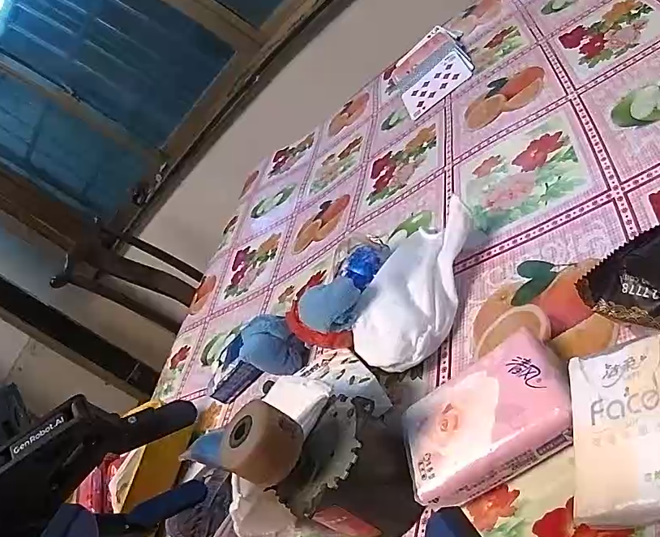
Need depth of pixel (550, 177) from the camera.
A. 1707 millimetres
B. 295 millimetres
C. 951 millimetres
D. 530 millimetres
B.
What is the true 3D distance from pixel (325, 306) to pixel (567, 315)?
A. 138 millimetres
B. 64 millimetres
A.
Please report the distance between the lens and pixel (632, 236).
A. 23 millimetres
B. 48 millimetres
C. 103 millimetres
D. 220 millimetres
D.
